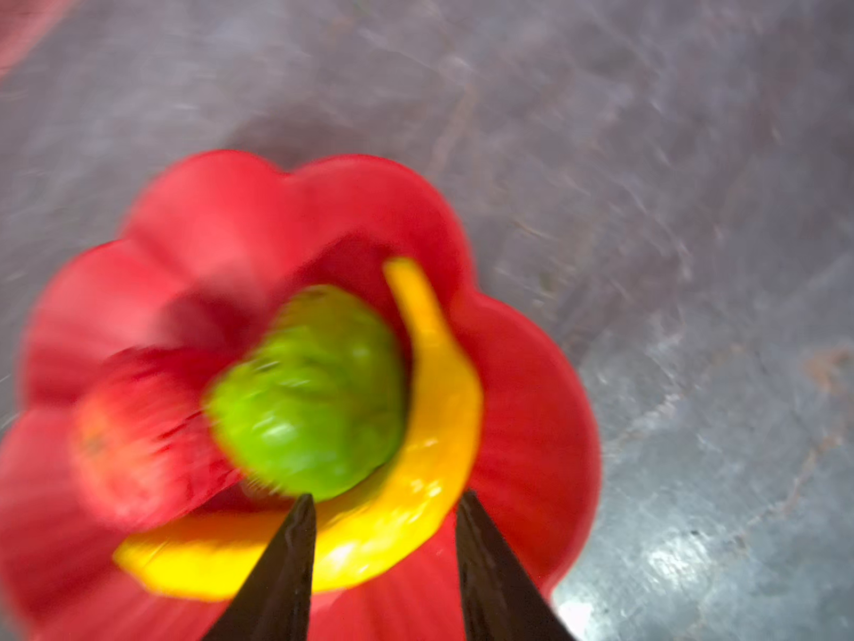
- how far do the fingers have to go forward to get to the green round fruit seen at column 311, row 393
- 30 millimetres
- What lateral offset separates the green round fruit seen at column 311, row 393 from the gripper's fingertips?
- left by 20 millimetres
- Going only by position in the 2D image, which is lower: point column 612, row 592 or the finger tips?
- point column 612, row 592
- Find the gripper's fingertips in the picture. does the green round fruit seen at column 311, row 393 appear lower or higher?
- higher
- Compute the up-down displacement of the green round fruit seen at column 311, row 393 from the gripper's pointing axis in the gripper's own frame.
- up by 14 millimetres
